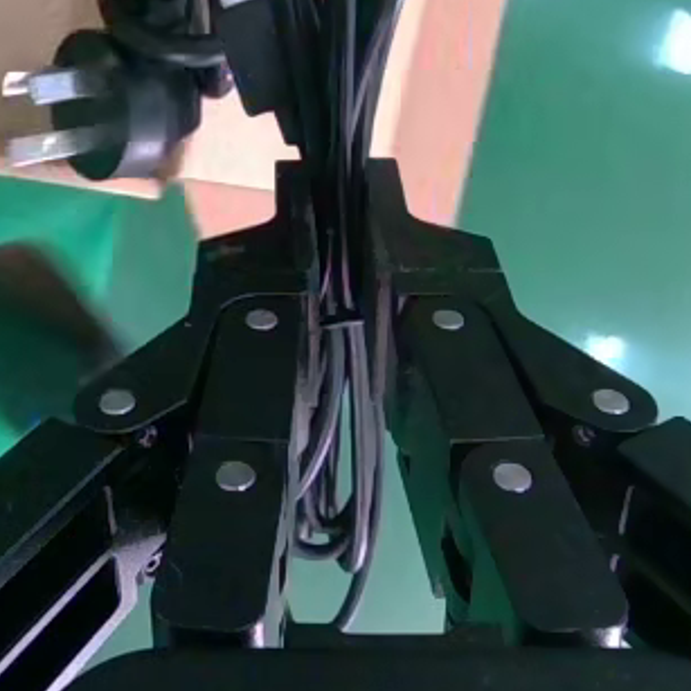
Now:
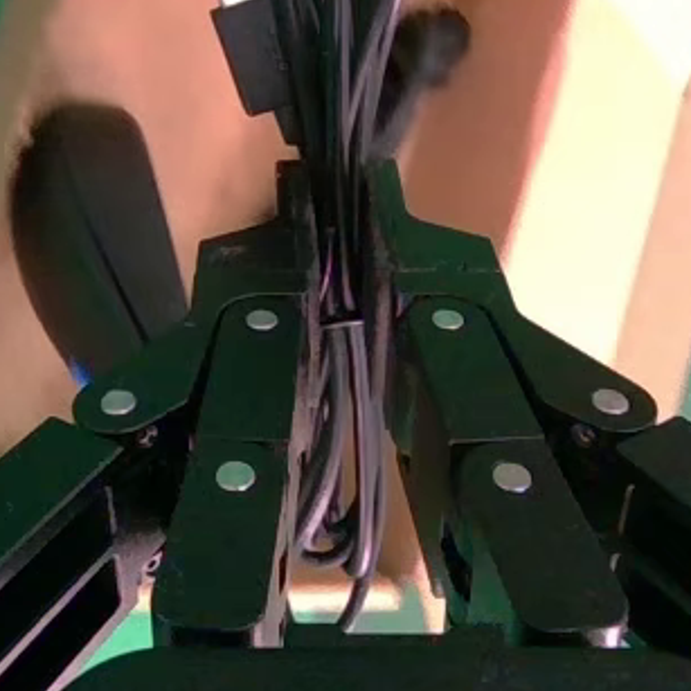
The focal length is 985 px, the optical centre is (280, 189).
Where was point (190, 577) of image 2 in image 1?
on the gripper
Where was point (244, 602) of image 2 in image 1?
on the gripper
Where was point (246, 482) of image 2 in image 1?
on the gripper
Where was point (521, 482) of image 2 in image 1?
on the gripper
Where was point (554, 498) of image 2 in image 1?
on the gripper
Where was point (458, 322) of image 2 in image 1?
on the gripper
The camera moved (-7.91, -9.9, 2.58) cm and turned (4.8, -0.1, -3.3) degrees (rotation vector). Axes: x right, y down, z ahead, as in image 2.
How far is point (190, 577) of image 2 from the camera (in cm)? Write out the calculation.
Match in image 1: it moves with the camera, so can't triangulate
Depth ~ 7.8 cm
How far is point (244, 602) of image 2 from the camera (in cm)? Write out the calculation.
Match in image 1: it moves with the camera, so can't triangulate
Depth ~ 7.6 cm
